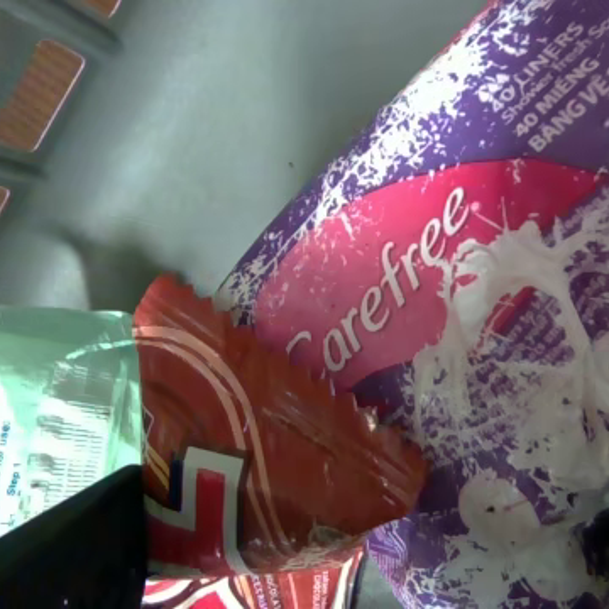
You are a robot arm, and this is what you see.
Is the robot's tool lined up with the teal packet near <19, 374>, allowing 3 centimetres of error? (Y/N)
N

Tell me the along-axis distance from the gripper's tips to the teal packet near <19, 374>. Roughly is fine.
approx. 1 inch

